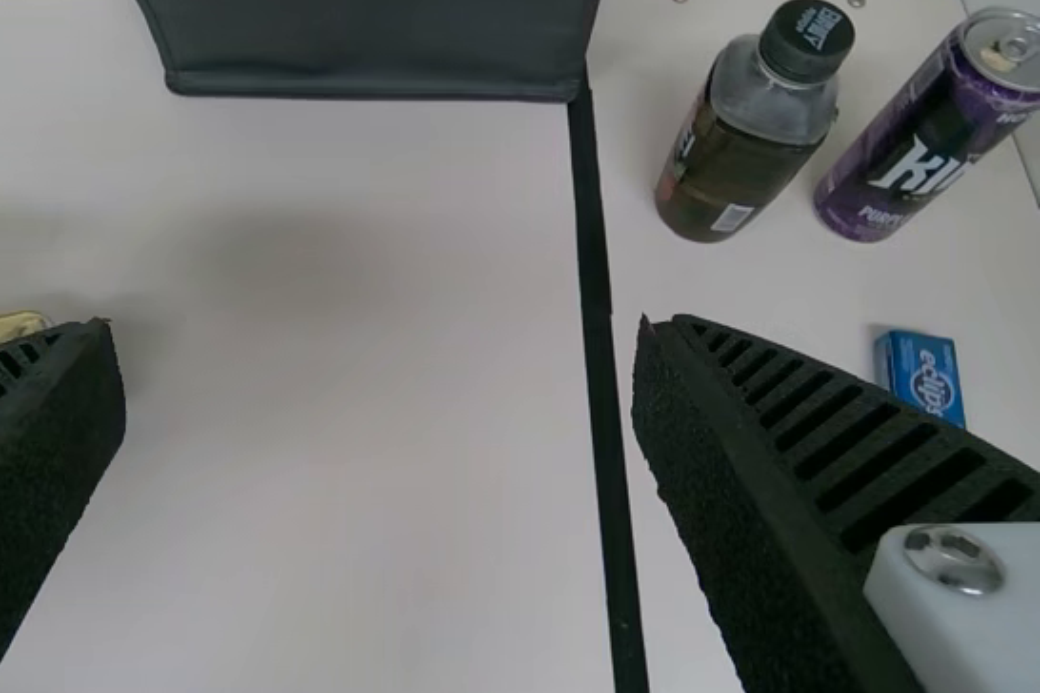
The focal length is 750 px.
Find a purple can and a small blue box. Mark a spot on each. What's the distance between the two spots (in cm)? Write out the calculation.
Purple can: at (936, 122), depth ≈ 39.6 cm
Small blue box: at (922, 374), depth ≈ 43.7 cm
Gap across the image ≈ 14.0 cm
Depth gap = 43.7 - 39.6 = 4.1 cm
Total distance = sqrt(gap across the image^2 + depth gap^2) = sqrt(14.0^2 + 4.1^2) = 14.6 cm
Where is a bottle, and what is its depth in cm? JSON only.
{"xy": [743, 130], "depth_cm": 39.0}
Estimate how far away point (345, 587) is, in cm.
40.5
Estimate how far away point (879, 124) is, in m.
0.437
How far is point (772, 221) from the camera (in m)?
0.502
